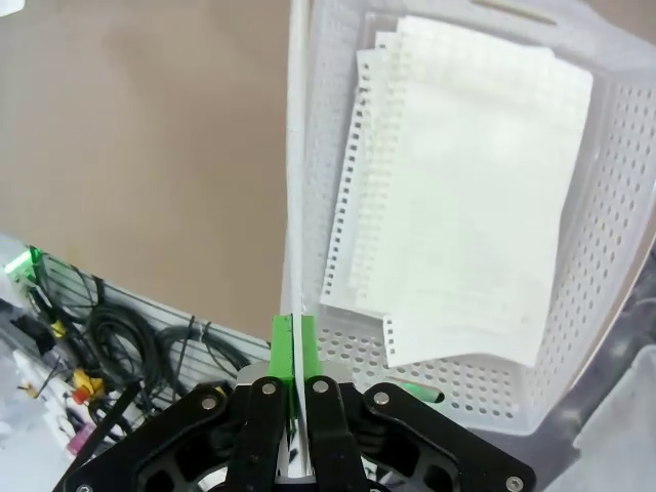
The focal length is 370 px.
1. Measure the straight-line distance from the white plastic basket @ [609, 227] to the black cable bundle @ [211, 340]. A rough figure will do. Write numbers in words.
Fifty-seven centimetres
